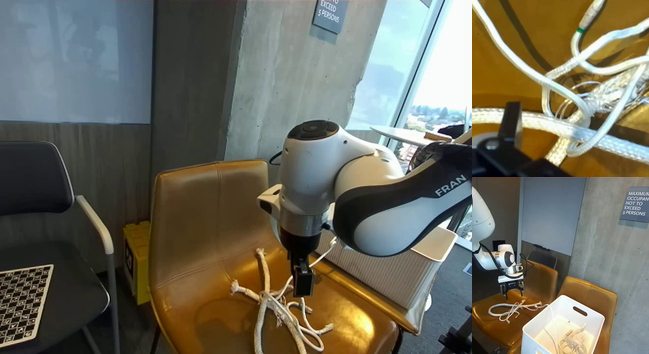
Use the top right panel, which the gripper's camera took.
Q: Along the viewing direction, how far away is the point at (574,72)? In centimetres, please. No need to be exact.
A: 27 cm
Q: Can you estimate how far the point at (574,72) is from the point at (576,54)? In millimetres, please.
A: 16 mm
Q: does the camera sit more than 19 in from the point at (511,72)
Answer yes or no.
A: No
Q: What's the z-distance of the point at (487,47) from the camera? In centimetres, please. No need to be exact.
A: 28 cm
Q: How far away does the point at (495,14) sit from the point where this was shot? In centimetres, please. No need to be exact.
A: 27 cm
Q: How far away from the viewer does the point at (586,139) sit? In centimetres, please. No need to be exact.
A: 26 cm
